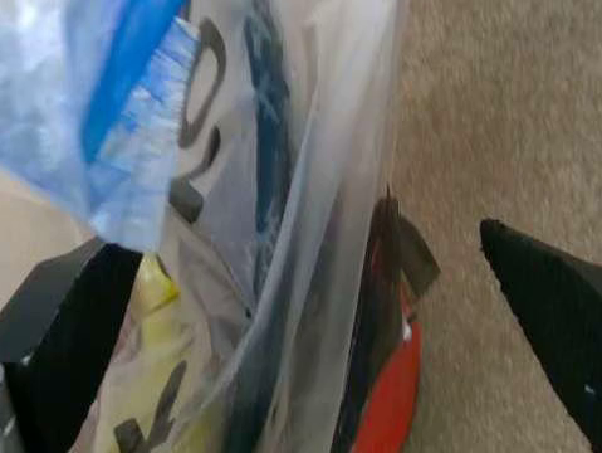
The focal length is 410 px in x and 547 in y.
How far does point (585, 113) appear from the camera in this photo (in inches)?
12.00

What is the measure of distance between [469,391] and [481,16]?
0.23 metres

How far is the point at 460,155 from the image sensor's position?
33.6cm

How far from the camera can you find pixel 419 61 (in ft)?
1.20

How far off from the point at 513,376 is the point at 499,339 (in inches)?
0.81

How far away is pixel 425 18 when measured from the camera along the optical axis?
0.37m

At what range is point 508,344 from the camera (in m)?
0.30

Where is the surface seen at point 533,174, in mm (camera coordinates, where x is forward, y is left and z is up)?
(312, -170, 29)

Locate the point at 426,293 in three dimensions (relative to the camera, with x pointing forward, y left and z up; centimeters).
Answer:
(33.1, -9.8, -4.0)

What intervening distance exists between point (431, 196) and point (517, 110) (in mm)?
78

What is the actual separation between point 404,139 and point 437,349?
0.13m

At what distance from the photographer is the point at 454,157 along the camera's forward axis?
33.7cm

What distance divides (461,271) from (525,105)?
0.348 ft

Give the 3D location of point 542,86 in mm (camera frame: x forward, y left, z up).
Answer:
(319, -180, 79)

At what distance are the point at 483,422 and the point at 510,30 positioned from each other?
0.743 ft

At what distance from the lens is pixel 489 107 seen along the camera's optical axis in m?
0.33

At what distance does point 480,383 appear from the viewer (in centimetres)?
30.4

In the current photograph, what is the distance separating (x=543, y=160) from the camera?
0.31m
